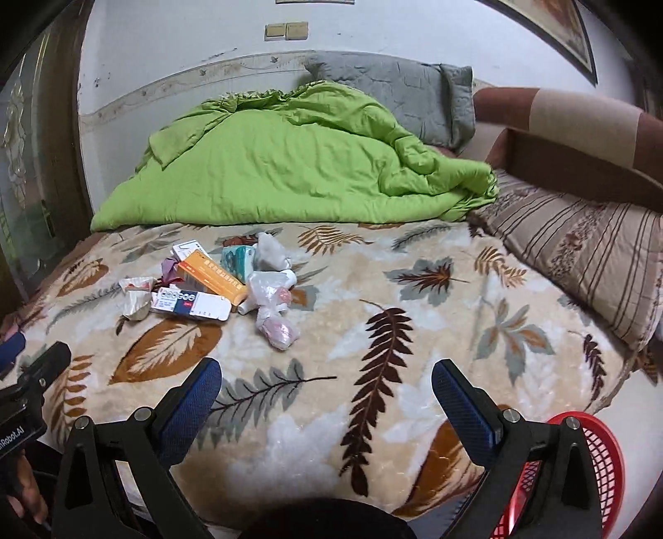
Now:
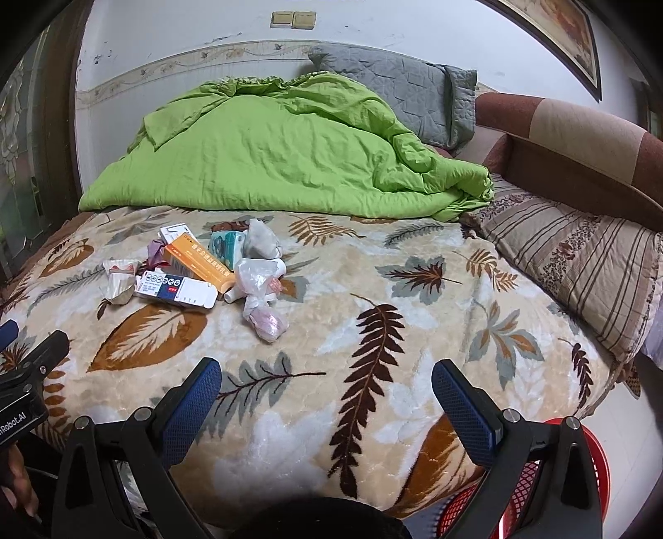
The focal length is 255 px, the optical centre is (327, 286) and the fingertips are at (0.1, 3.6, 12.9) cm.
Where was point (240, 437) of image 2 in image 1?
[255, 440]
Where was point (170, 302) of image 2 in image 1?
[185, 316]
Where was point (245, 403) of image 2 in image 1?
[260, 408]
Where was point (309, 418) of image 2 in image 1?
[321, 421]
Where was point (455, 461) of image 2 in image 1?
[465, 458]
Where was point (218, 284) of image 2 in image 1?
[231, 297]
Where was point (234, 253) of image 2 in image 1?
[245, 267]
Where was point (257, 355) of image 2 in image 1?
[270, 363]
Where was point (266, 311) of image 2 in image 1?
[278, 320]
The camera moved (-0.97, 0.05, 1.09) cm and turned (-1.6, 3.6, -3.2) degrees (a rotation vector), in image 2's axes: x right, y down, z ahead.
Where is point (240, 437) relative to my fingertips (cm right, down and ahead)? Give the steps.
Same point in image 1: (255, 440)
Lens distortion: too large to triangulate
Depth ≈ 17.5 cm
Right of the camera ≈ -7.2 cm
Down from the camera ≈ 12.4 cm
Offset = (right, down, depth) - fingertips = (-7.2, 12.4, 17.5) - (0.1, 3.6, 12.9) = (-7.3, 8.8, 4.6) cm
Would the fingertips close on that exact spot? no
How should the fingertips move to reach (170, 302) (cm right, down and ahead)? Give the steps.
Same point in image 1: (185, 316)
Lens distortion: too large to triangulate
Depth ≈ 26.8 cm
Right of the camera ≈ -19.2 cm
Down from the camera ≈ 1.9 cm
Offset = (right, down, depth) - fingertips = (-19.2, 1.9, 26.8) - (0.1, 3.6, 12.9) = (-19.3, -1.7, 13.9) cm
Would the fingertips close on that exact spot? no
